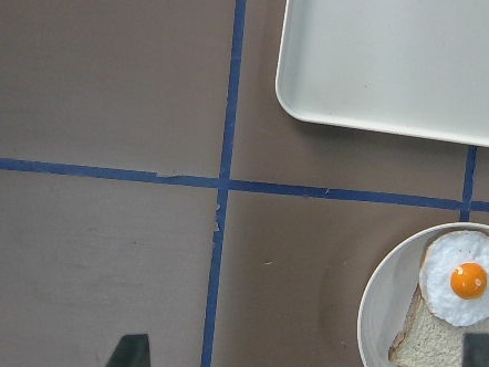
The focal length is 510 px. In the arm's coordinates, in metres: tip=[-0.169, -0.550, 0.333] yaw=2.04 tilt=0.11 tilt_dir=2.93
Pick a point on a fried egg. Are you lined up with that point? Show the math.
Fried egg: pixel (466, 274)
Where the gripper would land: (253, 214)
Offset right in the picture ≈ 0.196 m
Offset up in the picture ≈ -0.059 m
Picture right, in the arm's axes = (cos(yaw), sin(yaw)) = (cos(2.04), sin(2.04)) = (-0.452, 0.892)
Picture up, in the arm's axes = (-sin(yaw), cos(yaw)) = (-0.892, -0.452)
Move = offset right · picture right + offset up · picture up = 0.196 · (-0.452, 0.892) + (-0.059) · (-0.892, -0.452) = (-0.036, 0.202) m
Goal = tip + move = (-0.169, -0.550) + (-0.036, 0.202) = (-0.205, -0.348) m
Length of the move = √((-0.036)² + 0.202²) = 0.205 m
Lined up (within 0.02 m)? 0.205 ≥ 0.02, so no
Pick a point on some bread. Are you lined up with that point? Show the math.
Bread: pixel (427, 348)
Where the gripper would land: (253, 214)
Offset right in the picture ≈ 0.165 m
Offset up in the picture ≈ -0.134 m
Picture right, in the arm's axes = (cos(yaw), sin(yaw)) = (cos(2.04), sin(2.04)) = (-0.452, 0.892)
Picture up, in the arm's axes = (-sin(yaw), cos(yaw)) = (-0.892, -0.452)
Move = offset right · picture right + offset up · picture up = 0.165 · (-0.452, 0.892) + (-0.134) · (-0.892, -0.452) = (0.045, 0.208) m
Goal = tip + move = (-0.169, -0.550) + (0.045, 0.208) = (-0.124, -0.342) m
Length of the move = √(0.045² + 0.208²) = 0.213 m
Lined up (within 0.02 m)? 0.213 ≥ 0.02, so no
